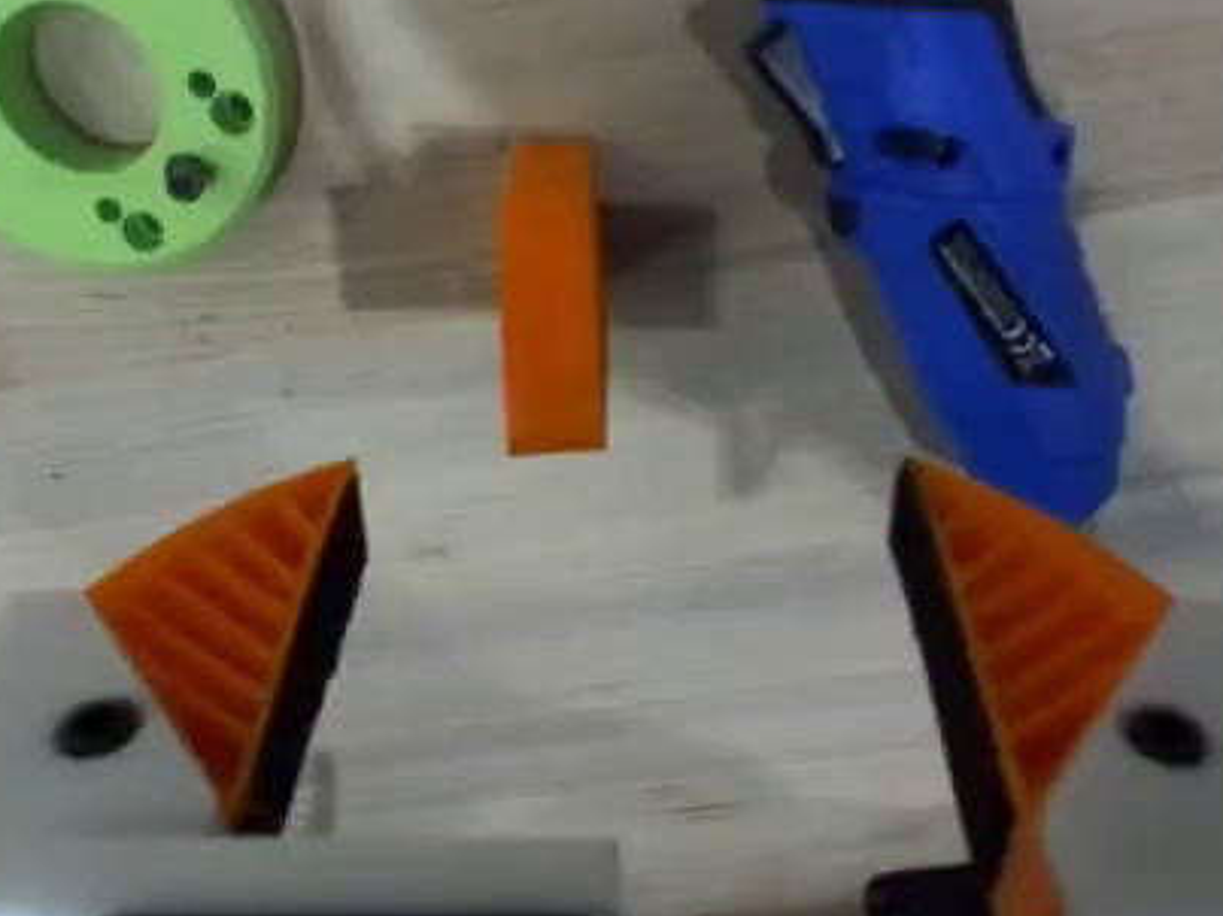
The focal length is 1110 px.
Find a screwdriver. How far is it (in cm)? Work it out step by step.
Location: (951, 207)
Edges: (839, 239), (1068, 151)
Apparent size = sqrt((1068 - 839)**2 + (239 - 151)**2) = 245 px
True size ~ 5.4 cm
Depth = focal length * true size / apparent size = 1110 * 5.4 / 245 = 24.5 cm
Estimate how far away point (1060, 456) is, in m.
0.268
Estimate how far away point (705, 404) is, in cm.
31.2
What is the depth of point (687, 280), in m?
0.293
